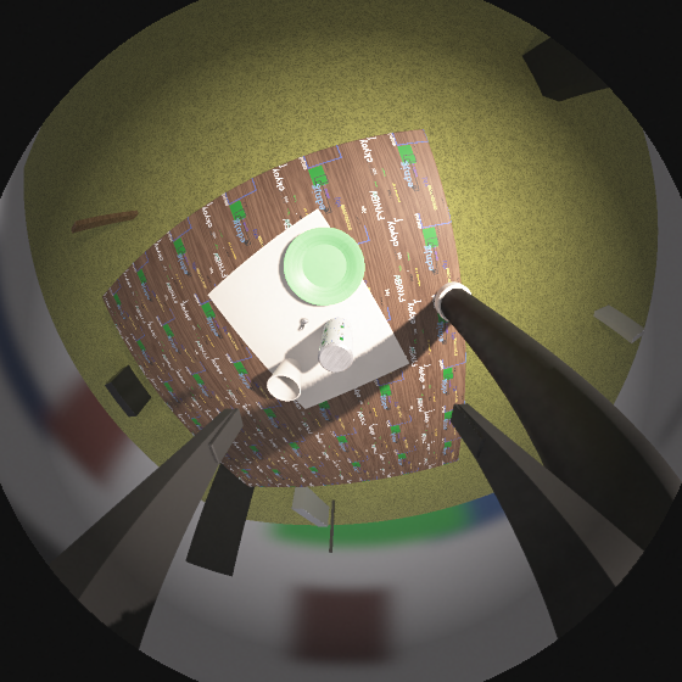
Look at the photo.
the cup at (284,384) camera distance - 22.3 inches.
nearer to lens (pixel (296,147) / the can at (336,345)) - The can at (336,345).
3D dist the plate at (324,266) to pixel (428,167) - 11.9 inches.
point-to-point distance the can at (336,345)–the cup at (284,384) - 9.2 inches.
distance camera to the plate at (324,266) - 17.8 inches.
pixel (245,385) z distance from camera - 24.7 inches.
